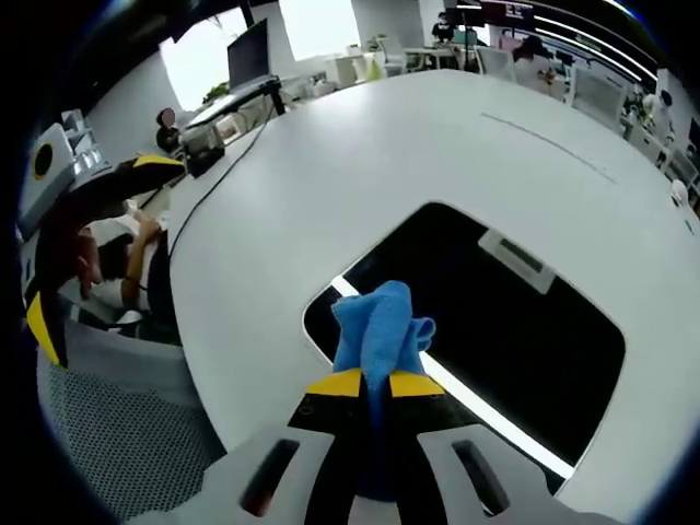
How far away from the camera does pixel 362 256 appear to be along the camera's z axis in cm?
17.9

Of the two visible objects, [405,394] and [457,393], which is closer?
[405,394]

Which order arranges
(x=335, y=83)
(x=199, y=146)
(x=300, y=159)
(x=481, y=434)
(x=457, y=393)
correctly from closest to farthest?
(x=481, y=434), (x=457, y=393), (x=300, y=159), (x=199, y=146), (x=335, y=83)

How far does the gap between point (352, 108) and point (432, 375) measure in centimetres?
51.1

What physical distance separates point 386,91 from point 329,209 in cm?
50.1

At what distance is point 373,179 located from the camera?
24.1 centimetres

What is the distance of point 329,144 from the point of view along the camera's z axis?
31.6 centimetres

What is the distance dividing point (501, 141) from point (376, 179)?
21.5 centimetres

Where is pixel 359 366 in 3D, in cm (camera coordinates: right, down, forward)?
(-0.2, 5.2, 11.4)

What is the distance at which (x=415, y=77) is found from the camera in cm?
60.3

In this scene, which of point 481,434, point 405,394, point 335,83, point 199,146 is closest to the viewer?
point 481,434

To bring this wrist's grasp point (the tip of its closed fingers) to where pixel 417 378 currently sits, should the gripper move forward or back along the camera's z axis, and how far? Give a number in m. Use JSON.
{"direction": "back", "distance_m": 0.036}

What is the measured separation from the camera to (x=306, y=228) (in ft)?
0.70

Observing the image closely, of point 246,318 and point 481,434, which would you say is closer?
point 481,434

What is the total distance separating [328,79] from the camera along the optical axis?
3484 mm

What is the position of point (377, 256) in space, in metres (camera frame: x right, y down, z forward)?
(0.011, -0.009, 0.177)

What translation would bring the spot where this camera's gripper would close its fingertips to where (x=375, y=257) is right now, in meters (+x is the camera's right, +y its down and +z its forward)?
(-0.002, -0.063, 0.049)

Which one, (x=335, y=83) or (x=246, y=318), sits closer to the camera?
(x=246, y=318)

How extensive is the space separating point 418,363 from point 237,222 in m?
0.25

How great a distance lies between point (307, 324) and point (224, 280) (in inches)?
4.33

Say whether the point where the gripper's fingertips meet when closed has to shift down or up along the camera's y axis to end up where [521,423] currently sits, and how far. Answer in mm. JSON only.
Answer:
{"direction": "down", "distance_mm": 39}

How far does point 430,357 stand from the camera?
12.8 centimetres

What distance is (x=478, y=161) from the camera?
0.24 meters

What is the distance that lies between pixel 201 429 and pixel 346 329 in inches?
6.02

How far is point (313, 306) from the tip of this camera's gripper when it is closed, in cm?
6.4

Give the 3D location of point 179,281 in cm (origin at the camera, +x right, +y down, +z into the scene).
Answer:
(-22.0, 1.7, 21.2)

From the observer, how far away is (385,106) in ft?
1.30
